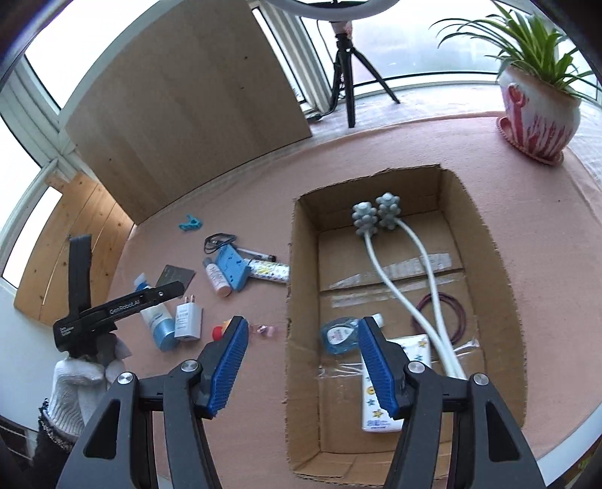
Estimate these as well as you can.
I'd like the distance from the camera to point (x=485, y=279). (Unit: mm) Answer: 150
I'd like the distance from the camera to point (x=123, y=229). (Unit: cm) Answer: 54
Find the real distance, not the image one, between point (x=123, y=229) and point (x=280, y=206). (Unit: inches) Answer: 22
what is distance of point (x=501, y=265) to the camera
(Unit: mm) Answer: 126
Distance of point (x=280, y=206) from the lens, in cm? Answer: 34
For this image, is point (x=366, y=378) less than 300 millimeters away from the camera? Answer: Yes
